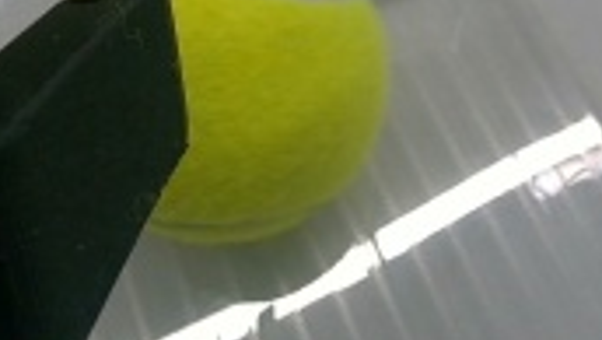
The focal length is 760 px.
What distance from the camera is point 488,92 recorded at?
0.638 feet

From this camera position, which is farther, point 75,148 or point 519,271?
point 519,271

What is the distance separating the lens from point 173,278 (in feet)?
0.593

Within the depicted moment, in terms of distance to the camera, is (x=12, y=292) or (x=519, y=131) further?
(x=519, y=131)

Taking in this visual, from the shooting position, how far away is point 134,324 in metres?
0.178

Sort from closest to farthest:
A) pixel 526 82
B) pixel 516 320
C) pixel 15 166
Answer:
pixel 15 166 < pixel 516 320 < pixel 526 82

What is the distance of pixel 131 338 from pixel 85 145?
4.06 inches

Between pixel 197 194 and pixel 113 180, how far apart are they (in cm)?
5.8

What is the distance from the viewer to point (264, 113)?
0.455ft

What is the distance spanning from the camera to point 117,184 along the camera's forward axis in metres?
0.088

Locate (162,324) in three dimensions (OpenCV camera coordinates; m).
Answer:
(-0.029, 0.033, 0.177)

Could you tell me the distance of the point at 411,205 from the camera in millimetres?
185

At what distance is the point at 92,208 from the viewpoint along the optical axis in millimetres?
84

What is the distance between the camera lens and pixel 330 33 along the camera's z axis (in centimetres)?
14.1

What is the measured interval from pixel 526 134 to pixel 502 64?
2.1 centimetres

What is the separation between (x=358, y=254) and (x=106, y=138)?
104mm

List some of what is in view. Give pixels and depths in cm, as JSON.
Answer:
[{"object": "yellow tennis ball", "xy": [264, 71], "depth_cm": 13.6}]

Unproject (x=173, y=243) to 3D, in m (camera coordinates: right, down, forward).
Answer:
(-0.028, 0.016, 0.184)
